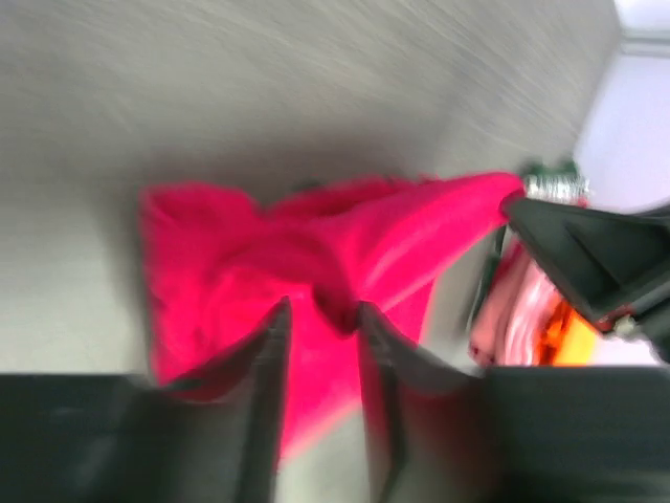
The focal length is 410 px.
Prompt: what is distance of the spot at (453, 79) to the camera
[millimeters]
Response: 305 millimeters

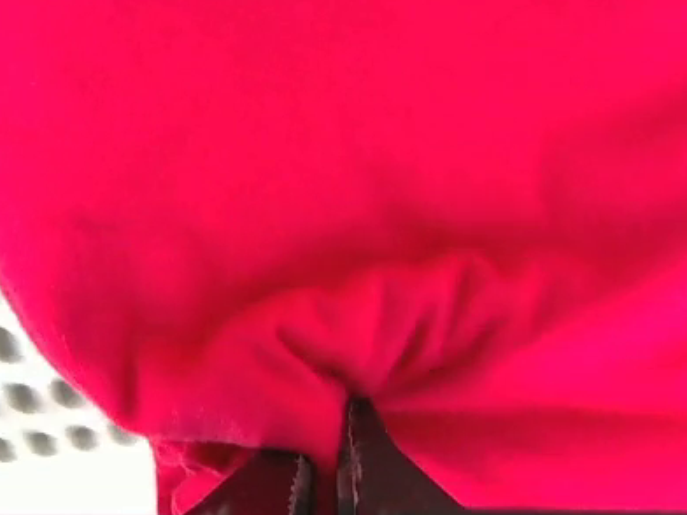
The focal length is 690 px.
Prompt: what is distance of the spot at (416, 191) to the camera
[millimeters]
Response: 128 millimeters

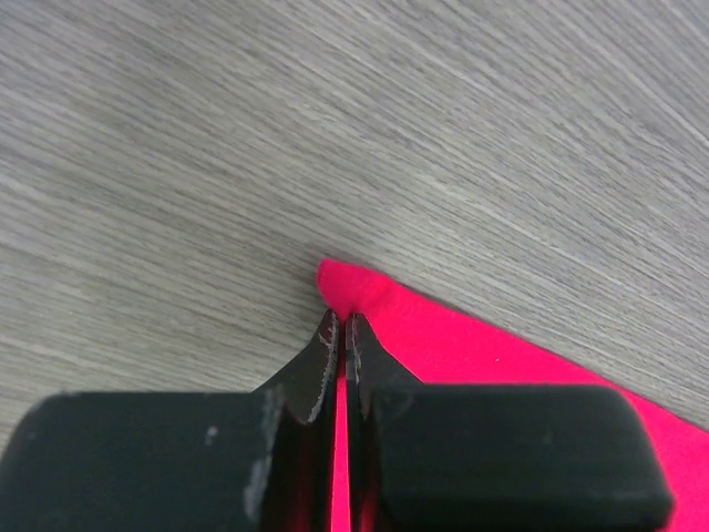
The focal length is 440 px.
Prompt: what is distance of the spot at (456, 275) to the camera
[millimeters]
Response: 164 millimeters

